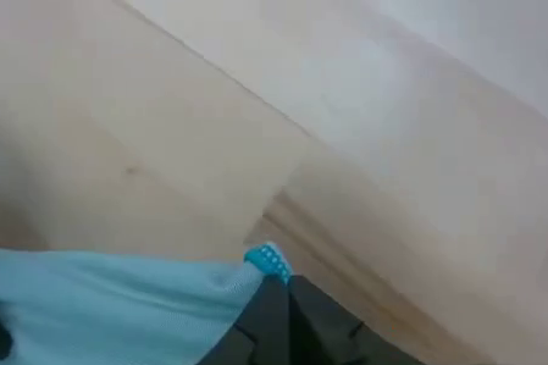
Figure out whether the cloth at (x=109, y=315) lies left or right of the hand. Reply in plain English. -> To grasp the cloth at (x=109, y=315), the jaws have to slide left.
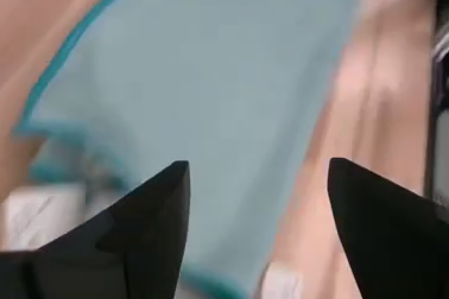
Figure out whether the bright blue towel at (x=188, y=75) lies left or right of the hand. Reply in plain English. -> To grasp the bright blue towel at (x=188, y=75), the jaws have to slide left.
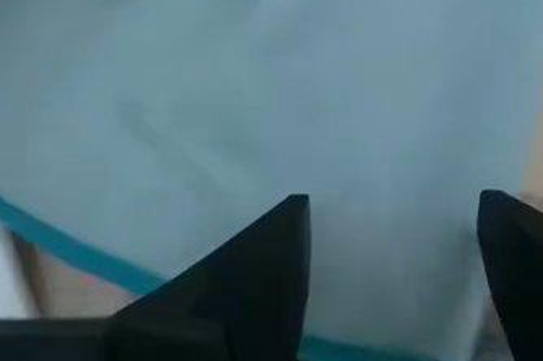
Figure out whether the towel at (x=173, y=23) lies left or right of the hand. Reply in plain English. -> To grasp the towel at (x=173, y=23), the jaws have to slide left.
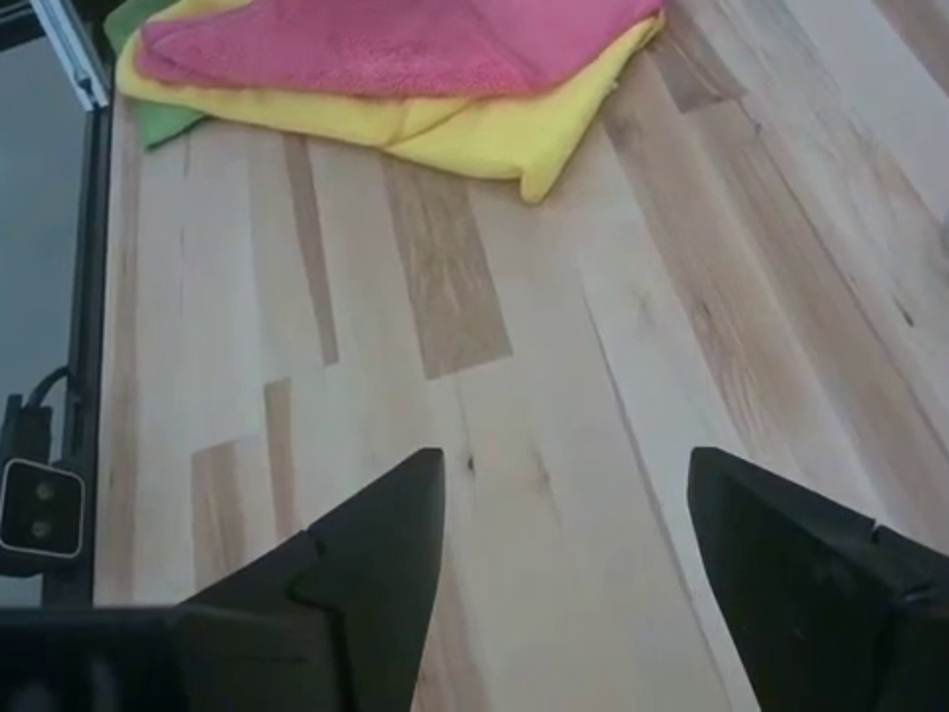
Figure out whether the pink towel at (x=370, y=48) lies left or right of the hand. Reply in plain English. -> To grasp the pink towel at (x=370, y=48), the jaws have to slide left.
